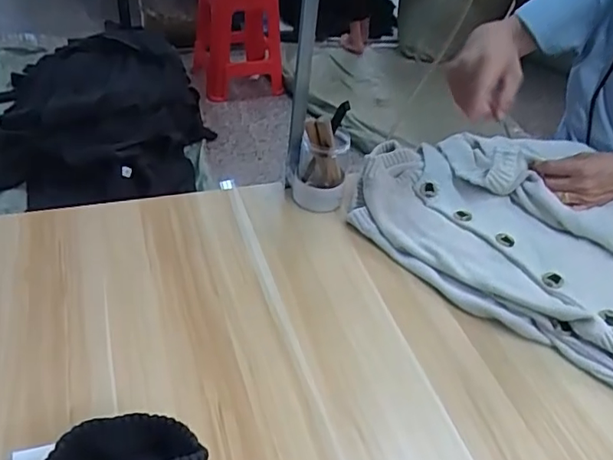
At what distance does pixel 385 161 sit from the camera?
942mm

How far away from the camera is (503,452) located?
1.985 feet

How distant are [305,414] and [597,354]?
374 mm

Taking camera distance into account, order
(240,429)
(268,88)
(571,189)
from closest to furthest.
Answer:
(240,429) < (571,189) < (268,88)

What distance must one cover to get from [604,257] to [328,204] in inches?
16.25

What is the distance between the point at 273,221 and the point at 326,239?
0.09 meters

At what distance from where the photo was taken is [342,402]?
2.074ft

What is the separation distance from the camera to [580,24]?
3.199ft

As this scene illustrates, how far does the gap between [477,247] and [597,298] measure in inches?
6.62

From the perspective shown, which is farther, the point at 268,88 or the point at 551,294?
the point at 268,88

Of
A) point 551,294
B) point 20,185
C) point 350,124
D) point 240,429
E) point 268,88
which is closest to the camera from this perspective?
point 240,429

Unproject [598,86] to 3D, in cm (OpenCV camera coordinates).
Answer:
(52.8, -26.0, 101.4)

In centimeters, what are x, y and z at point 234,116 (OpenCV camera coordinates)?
(-33.1, -52.0, 255.8)

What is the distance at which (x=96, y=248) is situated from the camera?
0.74 meters

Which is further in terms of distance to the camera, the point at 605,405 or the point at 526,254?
the point at 526,254

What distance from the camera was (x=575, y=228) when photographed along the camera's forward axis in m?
0.84

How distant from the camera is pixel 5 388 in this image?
621 mm

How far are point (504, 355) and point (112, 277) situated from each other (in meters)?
0.51

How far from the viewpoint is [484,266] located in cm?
79.3

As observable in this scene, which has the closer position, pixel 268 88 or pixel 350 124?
pixel 350 124

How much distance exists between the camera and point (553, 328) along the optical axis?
72.1 centimetres

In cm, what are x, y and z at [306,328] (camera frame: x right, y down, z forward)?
(-0.1, 13.7, 77.7)

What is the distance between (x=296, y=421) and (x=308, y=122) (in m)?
0.42
